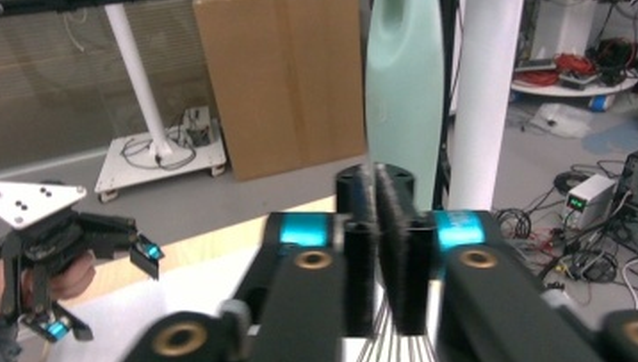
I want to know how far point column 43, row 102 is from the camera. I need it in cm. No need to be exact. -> 231cm
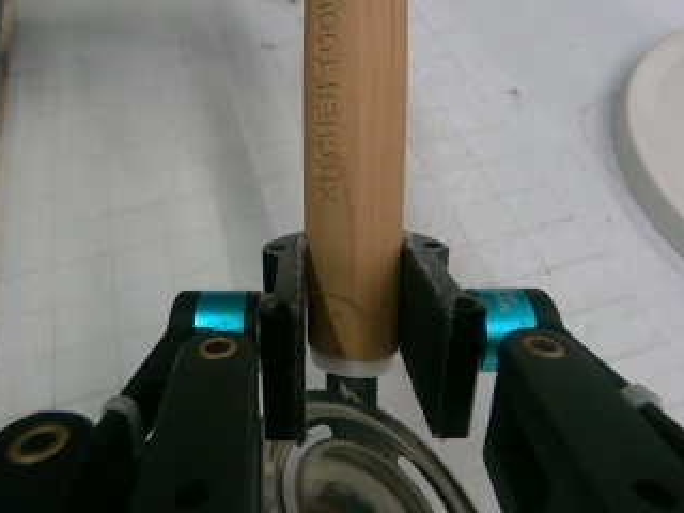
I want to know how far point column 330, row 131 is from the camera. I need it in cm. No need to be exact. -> 9cm
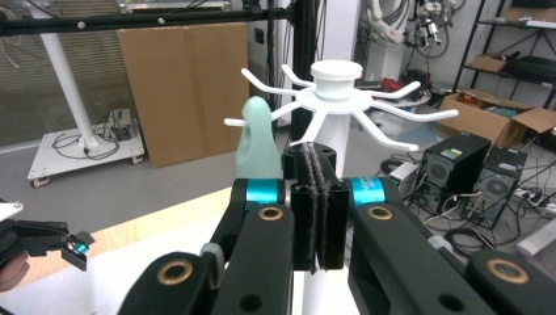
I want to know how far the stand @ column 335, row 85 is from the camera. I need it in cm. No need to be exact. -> 14cm
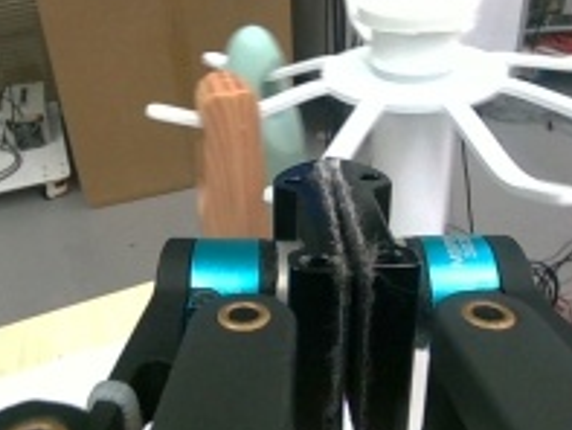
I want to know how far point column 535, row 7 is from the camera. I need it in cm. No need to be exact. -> 267cm
